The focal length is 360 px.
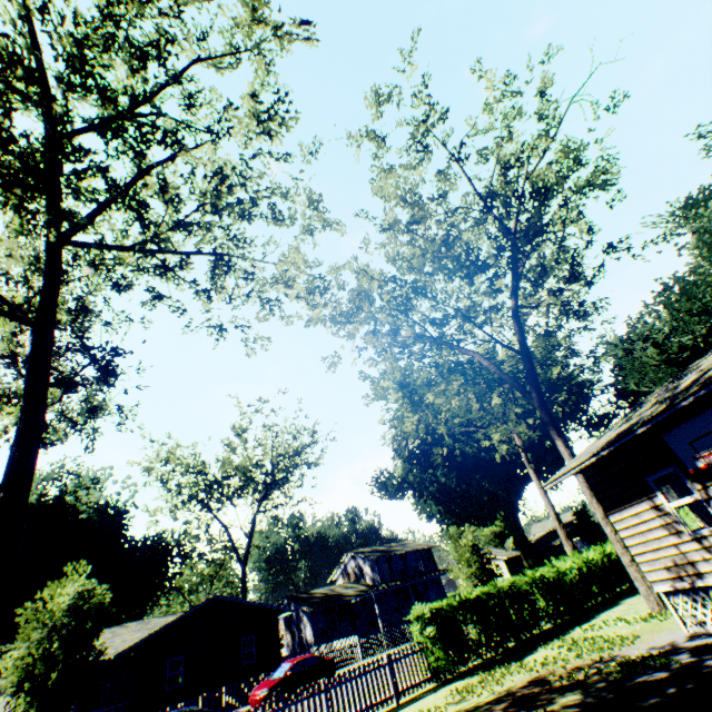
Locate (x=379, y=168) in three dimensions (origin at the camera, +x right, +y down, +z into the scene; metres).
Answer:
(1.15, -9.04, 17.17)

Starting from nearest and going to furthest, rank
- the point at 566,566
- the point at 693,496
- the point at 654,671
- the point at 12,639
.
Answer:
1. the point at 654,671
2. the point at 693,496
3. the point at 566,566
4. the point at 12,639

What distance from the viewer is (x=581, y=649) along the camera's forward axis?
11000 millimetres

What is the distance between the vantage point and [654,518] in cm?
1008

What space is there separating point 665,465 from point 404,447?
118 feet

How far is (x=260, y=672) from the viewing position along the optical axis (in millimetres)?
26281

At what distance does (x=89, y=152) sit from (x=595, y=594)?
1146 inches

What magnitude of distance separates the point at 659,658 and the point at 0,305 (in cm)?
2257

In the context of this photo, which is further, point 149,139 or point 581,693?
point 149,139

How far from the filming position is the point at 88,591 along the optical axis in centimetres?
1859

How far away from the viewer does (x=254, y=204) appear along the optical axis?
11367mm

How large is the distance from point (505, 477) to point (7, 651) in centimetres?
5969

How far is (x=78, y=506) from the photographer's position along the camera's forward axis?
38938 millimetres

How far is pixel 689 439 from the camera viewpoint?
342 inches

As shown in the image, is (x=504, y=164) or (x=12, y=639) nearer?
(x=504, y=164)

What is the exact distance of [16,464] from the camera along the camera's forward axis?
8.02 m

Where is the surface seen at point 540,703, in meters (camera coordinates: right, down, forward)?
(4.08, 7.70, 7.88)

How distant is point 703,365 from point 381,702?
1430 centimetres

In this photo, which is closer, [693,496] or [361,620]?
[693,496]

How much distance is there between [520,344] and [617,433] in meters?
8.58

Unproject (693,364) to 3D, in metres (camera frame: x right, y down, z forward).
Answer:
(12.13, 0.30, 12.79)

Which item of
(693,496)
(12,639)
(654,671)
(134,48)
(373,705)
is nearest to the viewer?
(654,671)

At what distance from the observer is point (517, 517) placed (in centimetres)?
4788
